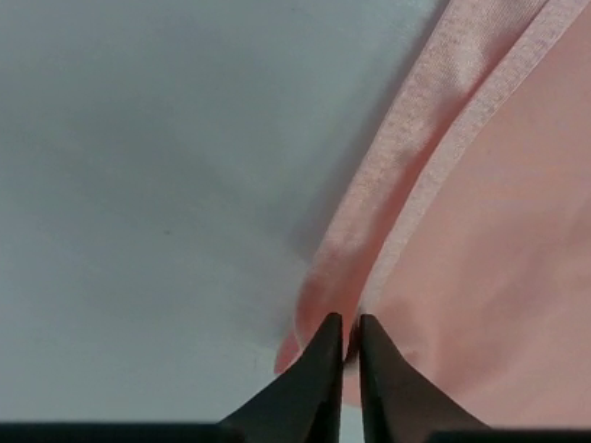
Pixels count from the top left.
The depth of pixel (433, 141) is 15 cm.
